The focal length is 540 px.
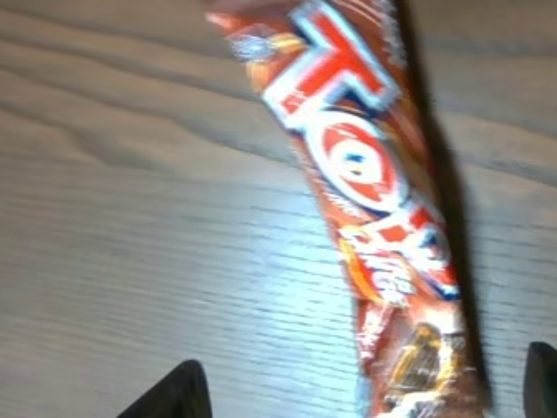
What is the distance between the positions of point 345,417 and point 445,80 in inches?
5.52

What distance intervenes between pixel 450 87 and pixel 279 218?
75mm

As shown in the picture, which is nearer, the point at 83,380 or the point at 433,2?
the point at 433,2

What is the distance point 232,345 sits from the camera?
0.223 metres

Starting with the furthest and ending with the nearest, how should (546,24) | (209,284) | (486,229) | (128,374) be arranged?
(128,374) > (209,284) > (486,229) > (546,24)

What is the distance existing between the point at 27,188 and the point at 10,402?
0.387 feet

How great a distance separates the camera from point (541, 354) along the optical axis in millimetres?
86

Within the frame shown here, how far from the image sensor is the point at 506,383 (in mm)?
190

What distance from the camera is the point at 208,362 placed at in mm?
230

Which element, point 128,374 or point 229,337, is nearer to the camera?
point 229,337

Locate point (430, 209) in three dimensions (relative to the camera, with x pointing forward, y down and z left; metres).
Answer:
(0.155, 0.000, -0.045)

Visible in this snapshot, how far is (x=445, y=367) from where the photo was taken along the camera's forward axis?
0.555 ft

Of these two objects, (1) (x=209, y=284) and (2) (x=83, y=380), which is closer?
(1) (x=209, y=284)

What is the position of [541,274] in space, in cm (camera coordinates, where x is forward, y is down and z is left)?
(17.1, 2.2, -8.8)

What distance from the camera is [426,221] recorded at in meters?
0.155

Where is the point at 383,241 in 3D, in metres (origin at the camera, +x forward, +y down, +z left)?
(0.159, 0.010, -0.032)

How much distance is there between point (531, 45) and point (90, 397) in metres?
0.235

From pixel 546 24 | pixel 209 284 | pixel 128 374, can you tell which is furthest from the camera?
pixel 128 374

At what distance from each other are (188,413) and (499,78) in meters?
0.124

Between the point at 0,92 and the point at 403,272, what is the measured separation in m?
0.159

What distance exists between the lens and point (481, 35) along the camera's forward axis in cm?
15.0

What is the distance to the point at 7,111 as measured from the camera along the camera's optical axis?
212 millimetres

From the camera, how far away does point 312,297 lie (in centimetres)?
20.2
